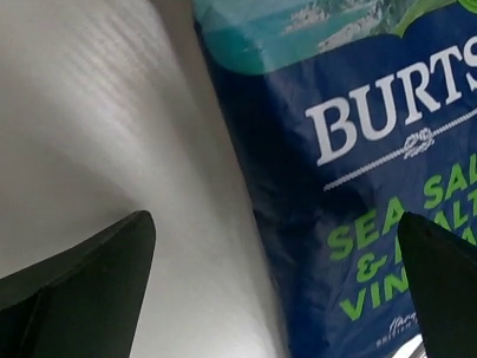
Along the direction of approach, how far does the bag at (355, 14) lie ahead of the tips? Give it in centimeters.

3.9 centimeters.

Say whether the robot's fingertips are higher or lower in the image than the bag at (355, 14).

Lower.

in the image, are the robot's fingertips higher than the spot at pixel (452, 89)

No.

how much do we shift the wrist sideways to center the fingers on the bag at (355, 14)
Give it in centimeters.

2.2 centimeters to the right.

